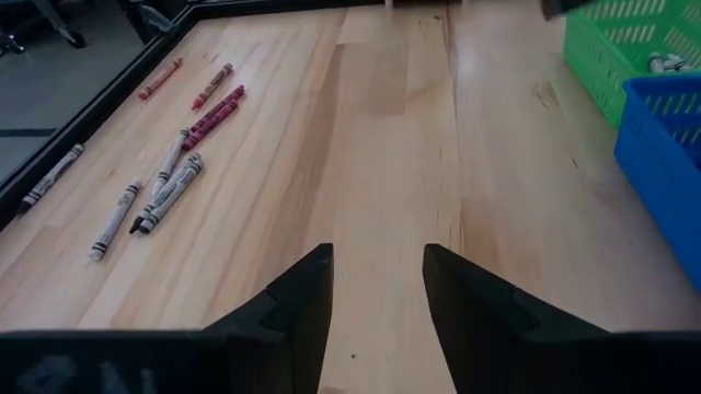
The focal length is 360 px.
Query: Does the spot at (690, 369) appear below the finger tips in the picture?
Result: yes
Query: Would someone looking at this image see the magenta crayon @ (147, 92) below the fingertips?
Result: no
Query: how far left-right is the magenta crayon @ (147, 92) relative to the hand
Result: left 257 mm
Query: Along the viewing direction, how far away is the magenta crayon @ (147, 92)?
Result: 420 mm
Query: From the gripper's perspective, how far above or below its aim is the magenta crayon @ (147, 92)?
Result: up 33 mm
